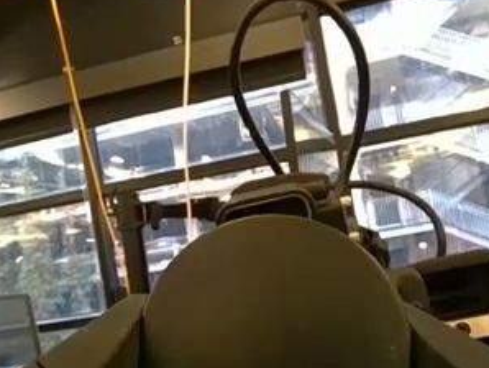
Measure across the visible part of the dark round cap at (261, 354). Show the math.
Actual size ≈ 4.4 cm
Edges: (143, 354), (409, 354)
Apparent size = 409 - 143 = 266 px
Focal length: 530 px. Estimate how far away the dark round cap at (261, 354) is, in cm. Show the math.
Distance from the camera = focal length × actual size / apparent size = 530 × 4.4 / 266 = 8.8 cm
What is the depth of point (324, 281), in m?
0.088
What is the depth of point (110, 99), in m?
3.340
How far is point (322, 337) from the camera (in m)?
0.087
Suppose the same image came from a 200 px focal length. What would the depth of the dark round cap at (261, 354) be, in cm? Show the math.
Distance from the camera = focal length × actual size / apparent size = 200 × 4.4 / 266 = 3.3 cm
